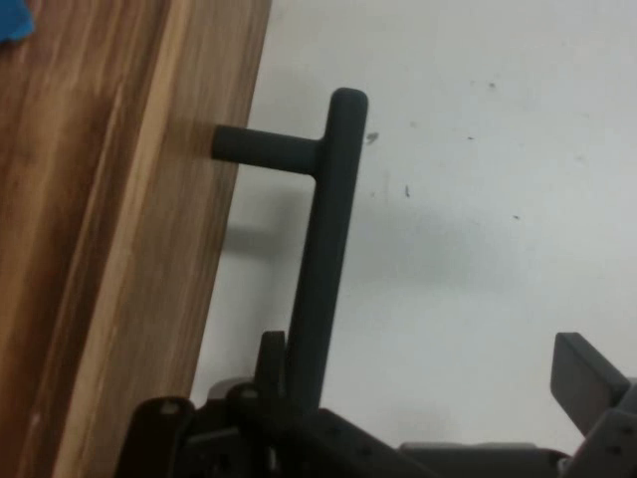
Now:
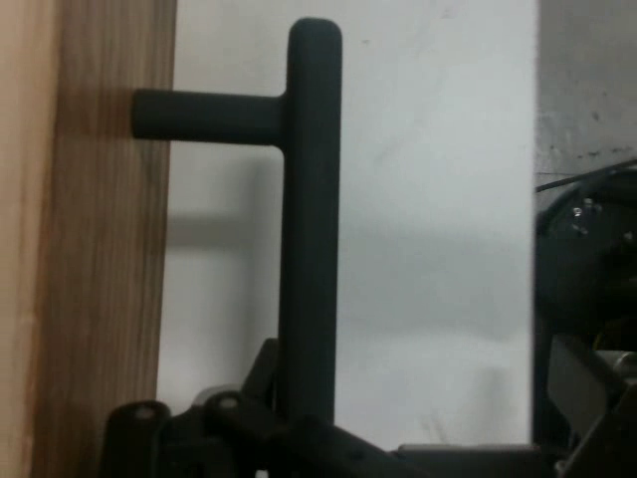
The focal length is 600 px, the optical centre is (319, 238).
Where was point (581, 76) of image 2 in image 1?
out of view
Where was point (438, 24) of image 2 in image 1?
out of view
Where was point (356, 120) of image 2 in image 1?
out of view
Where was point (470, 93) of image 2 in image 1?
out of view
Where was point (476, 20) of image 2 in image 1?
out of view
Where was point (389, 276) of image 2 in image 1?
out of view
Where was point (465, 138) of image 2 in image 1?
out of view
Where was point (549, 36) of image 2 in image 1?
out of view
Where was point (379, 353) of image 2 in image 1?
out of view
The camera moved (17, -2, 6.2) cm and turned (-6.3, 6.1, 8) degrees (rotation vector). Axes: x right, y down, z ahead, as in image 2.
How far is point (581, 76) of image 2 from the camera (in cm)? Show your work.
Match in image 1: out of view, so can't triangulate
Depth ≈ 81.1 cm
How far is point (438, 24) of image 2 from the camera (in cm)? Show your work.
Match in image 1: out of view, so can't triangulate
Depth ≈ 24.2 cm
